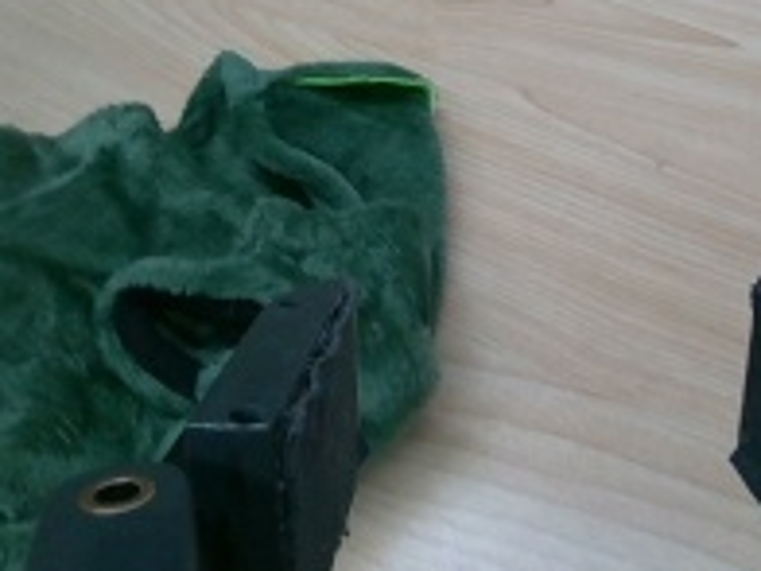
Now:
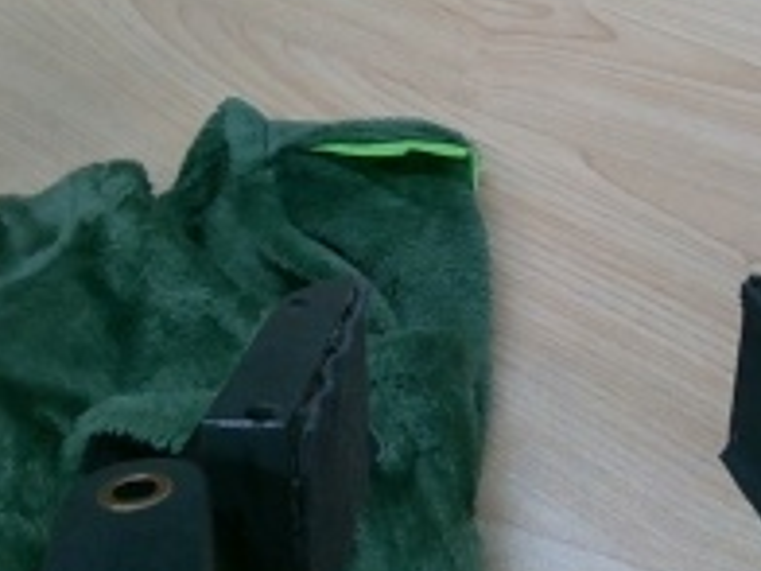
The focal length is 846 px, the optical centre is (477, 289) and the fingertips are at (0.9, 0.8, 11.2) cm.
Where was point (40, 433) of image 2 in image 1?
[75, 294]
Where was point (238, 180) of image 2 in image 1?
[234, 110]
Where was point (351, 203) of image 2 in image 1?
[328, 120]
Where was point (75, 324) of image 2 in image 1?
[100, 220]
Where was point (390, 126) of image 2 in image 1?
[360, 66]
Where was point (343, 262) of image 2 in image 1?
[322, 162]
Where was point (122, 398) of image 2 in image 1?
[143, 261]
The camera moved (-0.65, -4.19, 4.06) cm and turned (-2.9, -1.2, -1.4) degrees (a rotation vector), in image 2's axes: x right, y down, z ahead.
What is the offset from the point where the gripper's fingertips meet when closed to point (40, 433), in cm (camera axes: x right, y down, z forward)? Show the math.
In image 1: (75, 294)
Lens distortion: small
Without the rotation = (75, 294) rotated by (2.9, 1.2, 1.4) degrees = (97, 242)
Disparity in y = 242 - 433 = -191 px
Pixels from centre = 242 - 289 = -47 px
Depth = (focal length * move down - pixels from centre * move ahead) / disparity = (846 * (-4.19) - (-47) * 4.06) / (-191) = (-3544.74 - (-190.82)) / (-191) = -3353.92 / (-191) = 17.6 cm
Right of the camera = (x - centre x) * depth / focal length = (40 - 477) * 17.6 / 846 = -9.1 cm
Down from the camera = (y - centre y) * depth / focal length = (433 - 289) * 17.6 / 846 = 3.0 cm
From the fingertips = (right, down, depth) - fingertips = (-9.1, 3.0, 17.6) - (0.9, 0.8, 11.2) = (-10.0, 2.2, 6.4) cm
Between the fingers? no
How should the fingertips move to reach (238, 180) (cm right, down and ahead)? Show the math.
In image 1: (234, 110)
Lens distortion: small
Without the rotation = (234, 110) rotated by (2.9, 1.2, 1.4) degrees = (255, 60)
Disparity in y = 60 - 180 = -120 px
Pixels from centre = 60 - 289 = -229 px
Depth = (focal length * move down - pixels from centre * move ahead) / disparity = (846 * (-4.19) - (-229) * 4.06) / (-120) = (-3544.74 - (-929.74)) / (-120) = -2615 / (-120) = 21.8 cm
Right of the camera = (x - centre x) * depth / focal length = (238 - 477) * 21.8 / 846 = -6.2 cm
Down from the camera = (y - centre y) * depth / focal length = (180 - 289) * 21.8 / 846 = -2.8 cm
From the fingertips = (right, down, depth) - fingertips = (-6.2, -2.8, 21.8) - (0.9, 0.8, 11.2) = (-7.1, -3.6, 10.6) cm
Between the fingers? no
